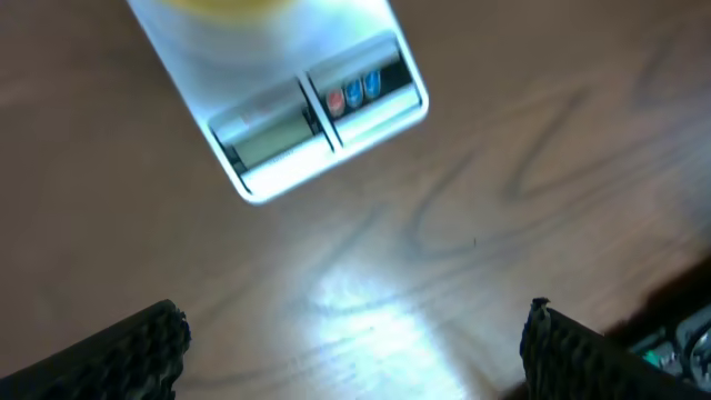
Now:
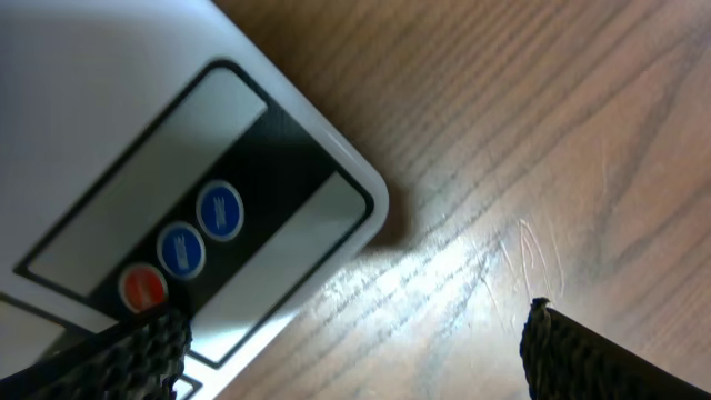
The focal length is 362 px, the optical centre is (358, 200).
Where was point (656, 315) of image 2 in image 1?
[546, 237]
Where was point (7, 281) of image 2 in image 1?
[302, 77]
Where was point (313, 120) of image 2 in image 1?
[411, 64]
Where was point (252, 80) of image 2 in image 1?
[397, 44]
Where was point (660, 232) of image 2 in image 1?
[552, 187]
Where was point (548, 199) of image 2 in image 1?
[496, 145]
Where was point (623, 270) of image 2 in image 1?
[530, 200]
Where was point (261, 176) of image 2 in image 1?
[388, 76]
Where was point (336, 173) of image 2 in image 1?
[412, 86]
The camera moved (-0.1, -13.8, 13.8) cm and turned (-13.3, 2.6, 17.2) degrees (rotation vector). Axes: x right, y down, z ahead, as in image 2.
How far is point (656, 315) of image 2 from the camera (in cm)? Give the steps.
In image 1: (546, 237)
Lens distortion: small
With the camera's turn undone = (546, 237) rotated by (13.3, -2.6, -17.2) degrees = (519, 99)
Parallax in y = 99 - 315 = -216 px
Pixels from centre = 99 - 200 = -101 px
Depth = (focal length * move down - pixels from centre * move ahead) / parallax = (362 * (-13.8) - (-101) * 13.8) / (-216) = (-4995.6 - (-1393.8)) / (-216) = -3601.8 / (-216) = 16.7 cm
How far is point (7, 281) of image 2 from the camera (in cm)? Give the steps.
In image 1: (302, 77)
Lens distortion: small
With the camera's turn undone = (302, 77) rotated by (13.3, -2.6, -17.2) degrees = (226, 1)
Parallax in y = 1 - 281 = -280 px
Pixels from centre = 1 - 200 = -199 px
Depth = (focal length * move down - pixels from centre * move ahead) / parallax = (362 * (-13.8) - (-199) * 13.8) / (-280) = (-4995.6 - (-2746.2)) / (-280) = -2249.4 / (-280) = 8.0 cm
